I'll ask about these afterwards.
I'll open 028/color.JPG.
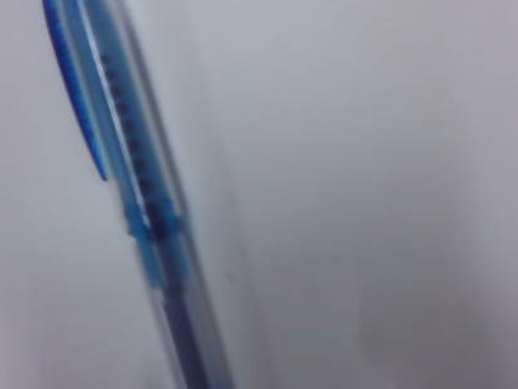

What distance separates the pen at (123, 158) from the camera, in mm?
Looks like 129 mm.

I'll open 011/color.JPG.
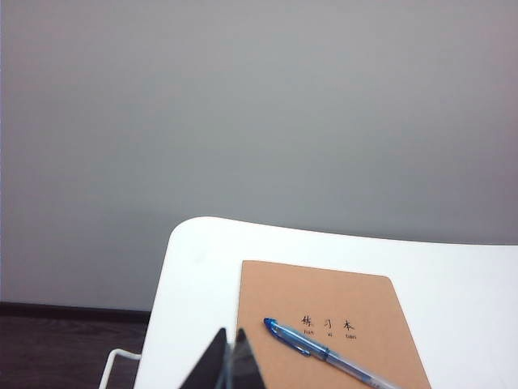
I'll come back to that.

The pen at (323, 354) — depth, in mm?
Approximately 336 mm.

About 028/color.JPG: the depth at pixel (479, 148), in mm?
Around 129 mm.

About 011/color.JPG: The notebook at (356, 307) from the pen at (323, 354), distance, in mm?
Close to 80 mm.

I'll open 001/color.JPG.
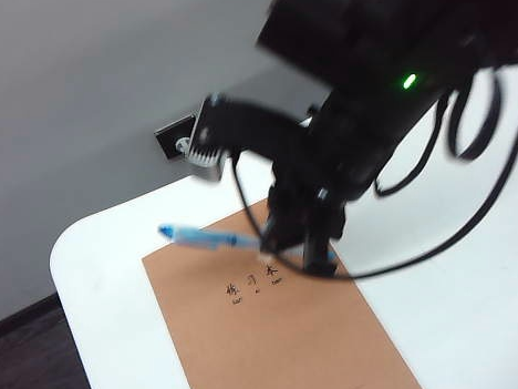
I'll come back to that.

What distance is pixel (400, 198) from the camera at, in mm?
521 mm.

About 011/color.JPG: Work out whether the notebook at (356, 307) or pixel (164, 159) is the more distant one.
The farther one is pixel (164, 159).

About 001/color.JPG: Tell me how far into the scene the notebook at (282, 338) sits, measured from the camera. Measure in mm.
It's 455 mm away.

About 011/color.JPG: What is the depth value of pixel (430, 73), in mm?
The camera is 712 mm from pixel (430, 73).

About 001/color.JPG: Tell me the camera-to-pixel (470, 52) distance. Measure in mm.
The depth is 250 mm.

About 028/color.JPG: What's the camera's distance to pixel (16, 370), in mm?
Roughly 142 mm from the viewpoint.

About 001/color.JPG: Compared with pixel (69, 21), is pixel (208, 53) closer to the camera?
no

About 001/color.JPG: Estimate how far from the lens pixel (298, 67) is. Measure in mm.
Depth: 302 mm.

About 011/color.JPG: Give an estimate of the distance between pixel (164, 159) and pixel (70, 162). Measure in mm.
~205 mm

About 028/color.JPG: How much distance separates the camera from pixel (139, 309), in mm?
139 mm.

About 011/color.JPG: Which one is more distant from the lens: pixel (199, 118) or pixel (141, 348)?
I'd go with pixel (141, 348).

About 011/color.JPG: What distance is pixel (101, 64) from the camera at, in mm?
Roughly 685 mm.

